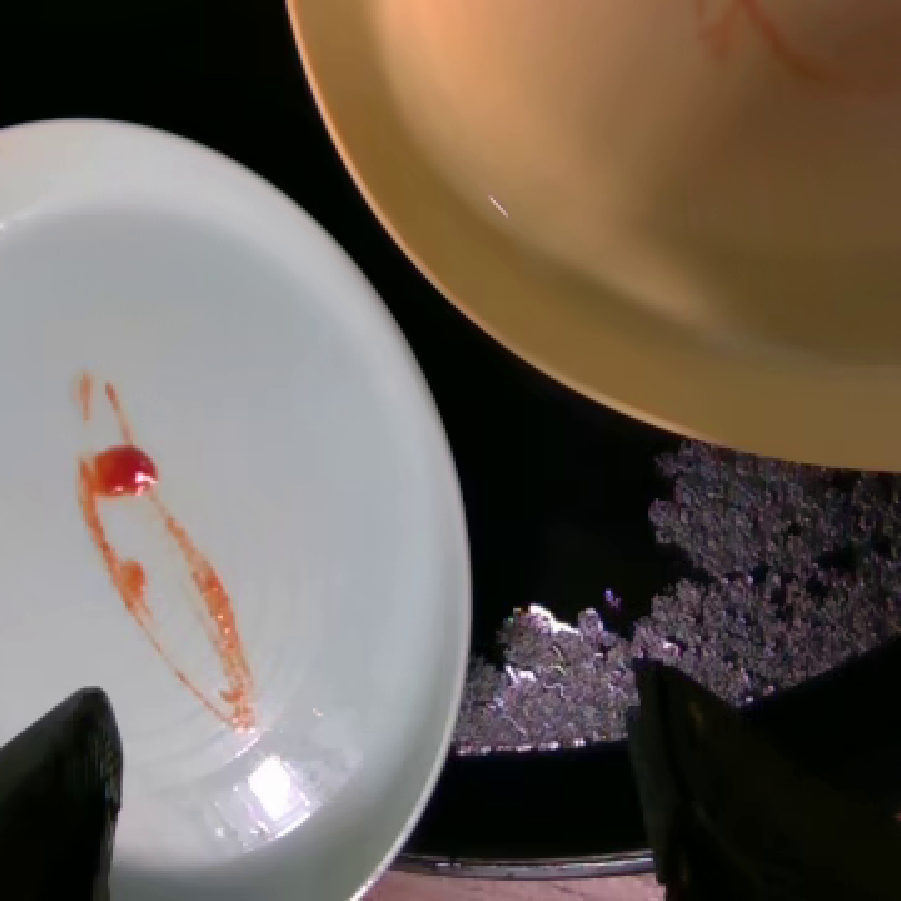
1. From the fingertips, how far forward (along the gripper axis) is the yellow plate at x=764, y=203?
2.4 in forward.
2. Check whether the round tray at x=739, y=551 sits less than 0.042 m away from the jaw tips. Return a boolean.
false
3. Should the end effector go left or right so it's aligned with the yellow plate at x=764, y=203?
Right, no doubt.
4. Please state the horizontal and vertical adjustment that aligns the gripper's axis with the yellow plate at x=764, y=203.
Move the gripper 2.6 in right and 2.1 in up.
